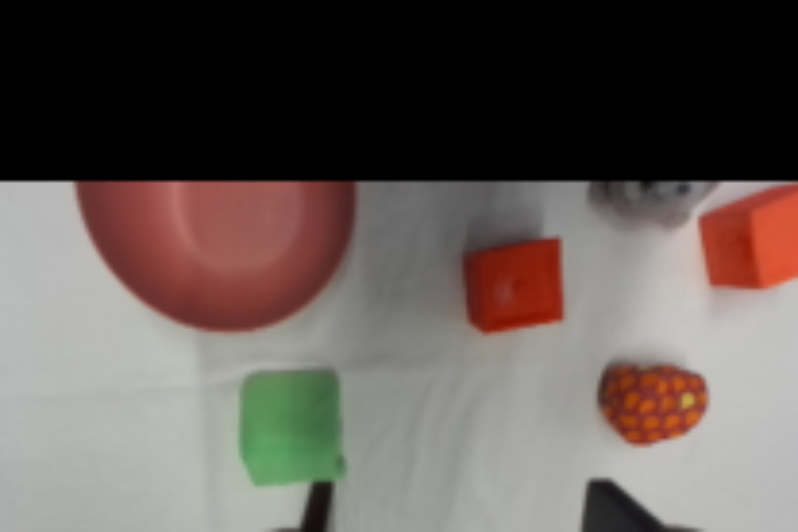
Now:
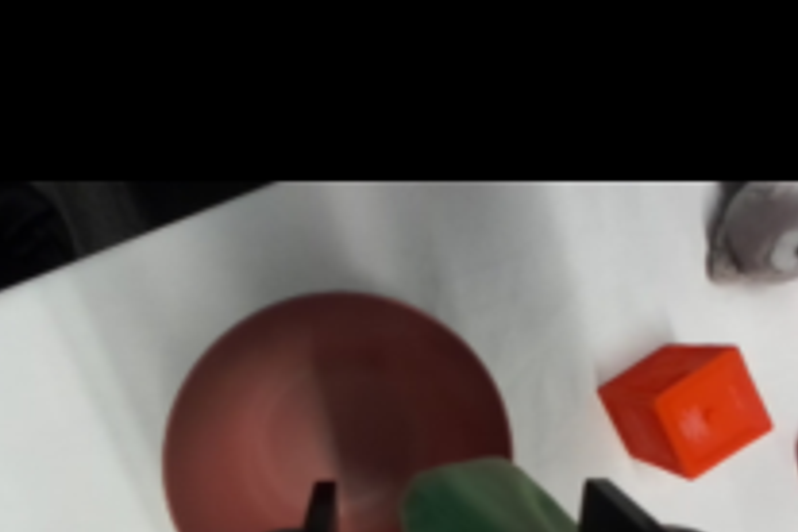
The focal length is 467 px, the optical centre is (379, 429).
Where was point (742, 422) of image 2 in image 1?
[543, 304]
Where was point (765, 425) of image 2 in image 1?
[558, 314]
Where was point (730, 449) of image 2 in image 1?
[524, 321]
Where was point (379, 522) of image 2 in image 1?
[251, 282]
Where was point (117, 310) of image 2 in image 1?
out of view
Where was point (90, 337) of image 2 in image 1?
out of view
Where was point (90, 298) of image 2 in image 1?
out of view
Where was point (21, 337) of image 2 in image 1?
out of view
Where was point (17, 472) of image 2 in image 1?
out of view
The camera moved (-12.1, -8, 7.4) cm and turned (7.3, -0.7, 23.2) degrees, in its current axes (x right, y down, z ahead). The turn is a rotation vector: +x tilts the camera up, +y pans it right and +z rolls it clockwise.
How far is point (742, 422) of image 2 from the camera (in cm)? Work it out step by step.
In image 1: (543, 304)
Lens distortion: small
Corrected for the turn = (543, 304) rotated by (-7.3, 0.7, -23.2) degrees = (495, 311)
Shift in x = 495 − 742 = -247 px
Pixels from centre = 495 − 379 = 116 px
Depth = (focal length × move right − pixels from centre × move ahead) / shift = (467 × (-12.1) − 116 × 7.4) / (-247) = (-5650.7 − 858.4) / (-247) = -6509.1 / (-247) = 26.4 cm
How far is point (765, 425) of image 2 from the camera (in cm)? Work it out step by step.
In image 1: (558, 314)
Lens distortion: small
Corrected for the turn = (558, 314) rotated by (-7.3, 0.7, -23.2) degrees = (512, 314)
Shift in x = 512 − 765 = -253 px
Pixels from centre = 512 − 379 = 133 px
Depth = (focal length × move right − pixels from centre × move ahead) / shift = (467 × (-12.1) − 133 × 7.4) / (-253) = (-5650.7 − 984.2) / (-253) = -6634.9 / (-253) = 26.2 cm
